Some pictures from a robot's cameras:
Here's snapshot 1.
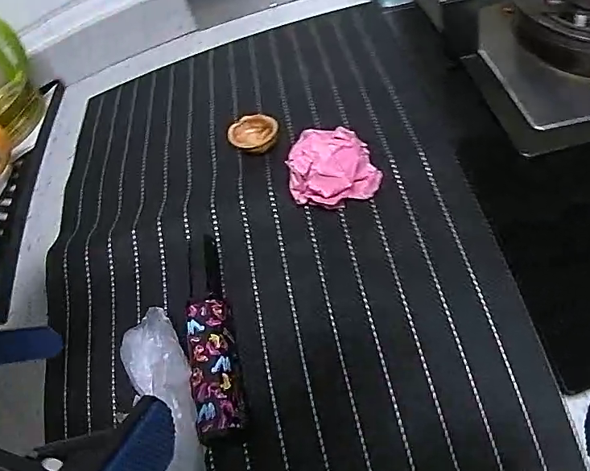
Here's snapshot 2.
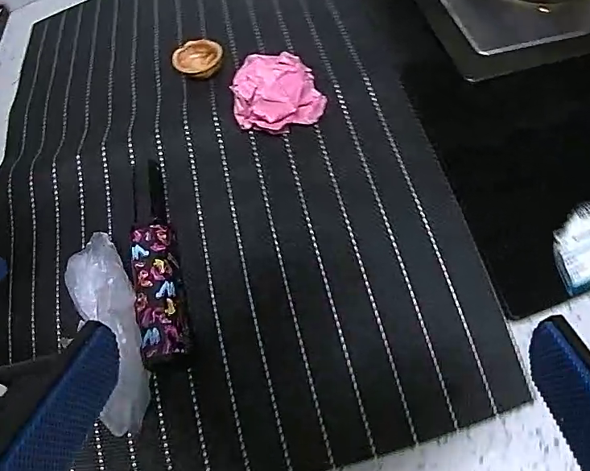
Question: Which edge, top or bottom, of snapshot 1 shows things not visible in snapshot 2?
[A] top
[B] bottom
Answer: [A]

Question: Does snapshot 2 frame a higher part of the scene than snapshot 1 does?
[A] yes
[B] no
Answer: [B]

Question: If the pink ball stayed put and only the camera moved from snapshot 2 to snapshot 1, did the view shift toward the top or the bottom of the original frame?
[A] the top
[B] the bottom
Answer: [A]

